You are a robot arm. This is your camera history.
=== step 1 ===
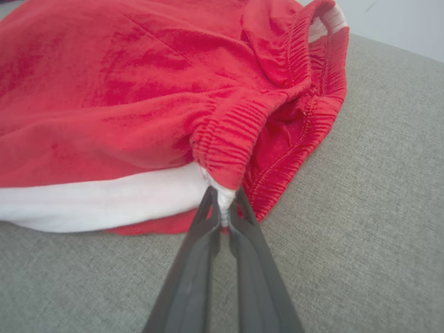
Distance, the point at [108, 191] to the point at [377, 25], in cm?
The Euclidean distance from the point at [108, 191] to the point at [377, 25] measures 50.7 cm.

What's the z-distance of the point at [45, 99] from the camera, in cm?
From the look of it, the point at [45, 99] is 15.6 cm from the camera.

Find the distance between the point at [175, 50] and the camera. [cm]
The scene depth at the point at [175, 50] is 16.4 cm.

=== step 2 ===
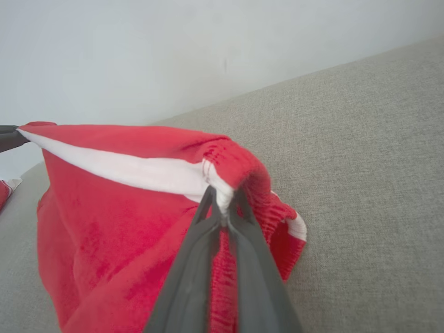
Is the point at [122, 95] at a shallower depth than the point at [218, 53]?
no

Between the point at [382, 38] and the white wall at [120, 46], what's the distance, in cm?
The segment joining the point at [382, 38] and the white wall at [120, 46] has a length of 47.8 cm.

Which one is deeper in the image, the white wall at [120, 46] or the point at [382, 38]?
Between the point at [382, 38] and the white wall at [120, 46], the one lying at greater depth is the white wall at [120, 46].

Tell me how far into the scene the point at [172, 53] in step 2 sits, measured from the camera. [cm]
The point at [172, 53] in step 2 sits 46.8 cm from the camera.

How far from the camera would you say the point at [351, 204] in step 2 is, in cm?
The distance from the camera to the point at [351, 204] in step 2 is 14.3 cm.

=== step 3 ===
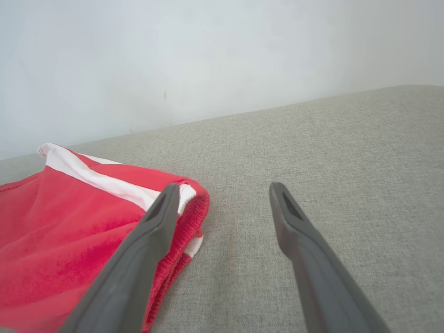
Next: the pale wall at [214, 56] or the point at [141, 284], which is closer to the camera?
Comparing how far the pale wall at [214, 56] and the point at [141, 284] are from the camera, the nearer is the point at [141, 284].

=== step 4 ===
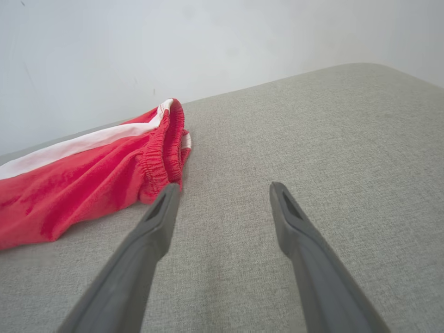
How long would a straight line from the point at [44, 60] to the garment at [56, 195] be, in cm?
Going straight from the point at [44, 60] to the garment at [56, 195] covers 49.3 cm.

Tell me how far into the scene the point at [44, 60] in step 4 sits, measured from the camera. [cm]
The depth of the point at [44, 60] in step 4 is 55.2 cm.

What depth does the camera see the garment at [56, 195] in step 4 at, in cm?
The photo places the garment at [56, 195] in step 4 at a depth of 22.6 cm.

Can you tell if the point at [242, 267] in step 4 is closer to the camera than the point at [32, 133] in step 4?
yes

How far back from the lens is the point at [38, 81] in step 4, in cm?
The point at [38, 81] in step 4 has a depth from the camera of 57.6 cm.

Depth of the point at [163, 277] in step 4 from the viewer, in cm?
The camera sees the point at [163, 277] in step 4 at a depth of 16.1 cm.

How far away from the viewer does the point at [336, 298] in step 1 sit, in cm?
The point at [336, 298] in step 1 appears at a camera distance of 9.4 cm.

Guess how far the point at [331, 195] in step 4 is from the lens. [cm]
Along the camera's viewing axis, the point at [331, 195] in step 4 is 17.9 cm out.

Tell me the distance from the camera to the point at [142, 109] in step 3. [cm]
Relative to the camera, the point at [142, 109] in step 3 sits at a depth of 52.6 cm.

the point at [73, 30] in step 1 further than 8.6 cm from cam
yes

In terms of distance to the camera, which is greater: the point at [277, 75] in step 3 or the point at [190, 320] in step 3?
Depth comparison of the point at [277, 75] in step 3 and the point at [190, 320] in step 3: the farther is the point at [277, 75] in step 3.

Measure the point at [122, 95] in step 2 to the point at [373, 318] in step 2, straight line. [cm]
The distance separating the point at [122, 95] in step 2 and the point at [373, 318] in step 2 is roughly 61.0 cm.

